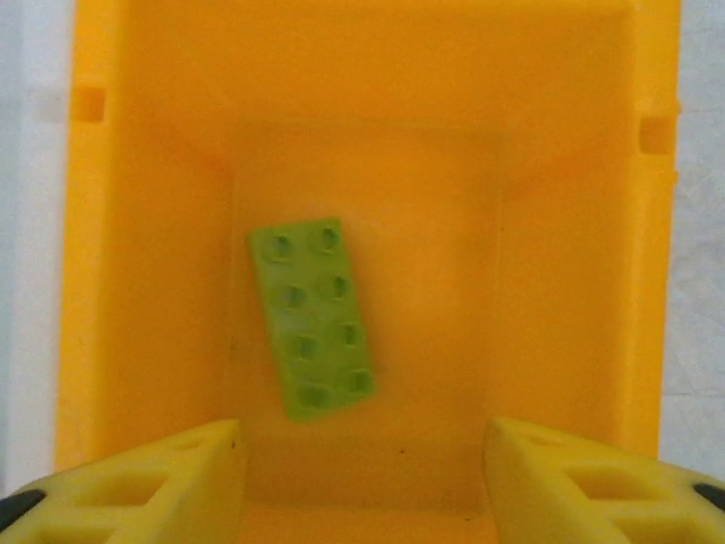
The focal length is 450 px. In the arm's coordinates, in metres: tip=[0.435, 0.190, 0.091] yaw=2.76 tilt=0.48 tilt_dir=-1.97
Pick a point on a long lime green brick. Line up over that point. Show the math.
Long lime green brick: at (315, 333)
Spot straight below the gripper: (363, 384)
Error right in the picture ≈ -0.015 m
Error up in the picture ≈ 0.017 m
Picture right, in the arm's axes = (cos(yaw), sin(yaw)) = (cos(2.76), sin(2.76)) = (-0.928, 0.372)
Picture up, in the arm's axes = (-sin(yaw), cos(yaw)) = (-0.372, -0.928)
Move = error right × picture right + error up × picture up = -0.015 × (-0.928, 0.372) + 0.017 × (-0.372, -0.928) = (0.008, -0.021) m
New position = tip + move = (0.435, 0.190) + (0.008, -0.021) = (0.443, 0.169) m
Length of the move = √(0.008² + (-0.021)²) = 0.022 m
Lined up already (within 0.02 m)? 0.022 ≥ 0.02, so no
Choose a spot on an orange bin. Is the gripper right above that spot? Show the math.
Orange bin: at (484, 141)
Spot straight below the gripper: (363, 384)
Error right in the picture ≈ 0.046 m
Error up in the picture ≈ 0.084 m
Picture right, in the arm's axes = (cos(yaw), sin(yaw)) = (cos(2.76), sin(2.76)) = (-0.928, 0.372)
Picture up, in the arm's axes = (-sin(yaw), cos(yaw)) = (-0.372, -0.928)
Move = error right × picture right + error up × picture up = 0.046 × (-0.928, 0.372) + 0.084 × (-0.372, -0.928) = (-0.074, -0.061) m
New position = tip + move = (0.435, 0.190) + (-0.074, -0.061) = (0.361, 0.129) m
Length of the move = √((-0.074)² + (-0.061)²) = 0.096 m
Lined up (within 0.02 m)? 0.096 ≥ 0.02, so no
